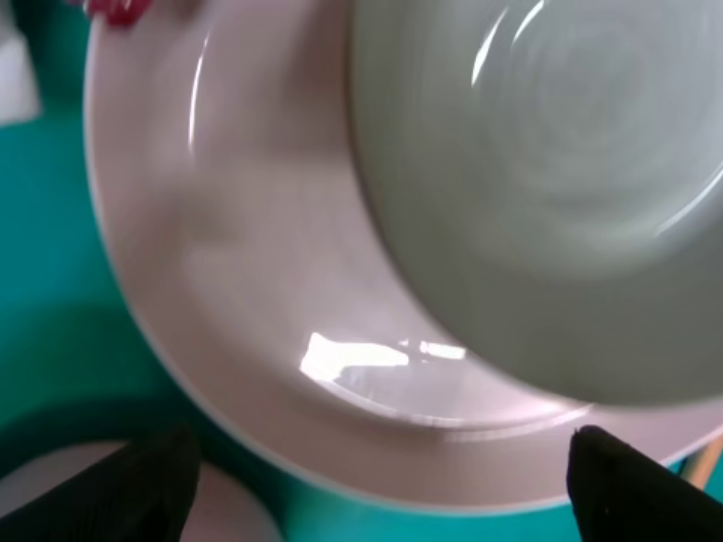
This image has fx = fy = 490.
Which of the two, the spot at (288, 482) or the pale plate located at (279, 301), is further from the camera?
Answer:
spot at (288, 482)
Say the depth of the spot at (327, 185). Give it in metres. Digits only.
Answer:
0.130
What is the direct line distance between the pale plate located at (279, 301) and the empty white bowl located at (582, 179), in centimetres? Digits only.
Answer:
9.0
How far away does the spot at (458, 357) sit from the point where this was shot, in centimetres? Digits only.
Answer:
14.8
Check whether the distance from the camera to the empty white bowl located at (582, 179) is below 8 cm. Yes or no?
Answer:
No.
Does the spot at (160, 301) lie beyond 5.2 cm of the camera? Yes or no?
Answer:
Yes.
